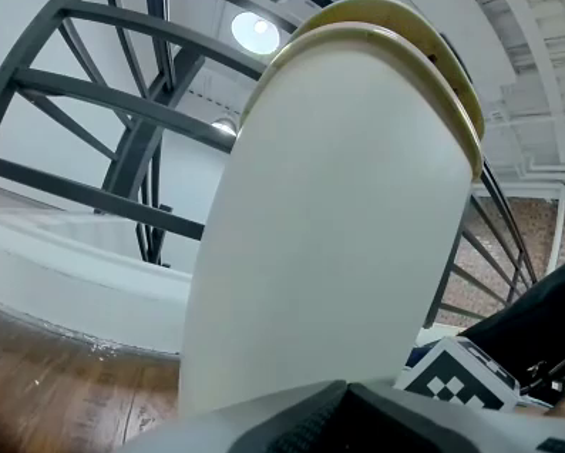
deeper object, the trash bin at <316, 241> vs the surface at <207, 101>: The surface at <207, 101>.
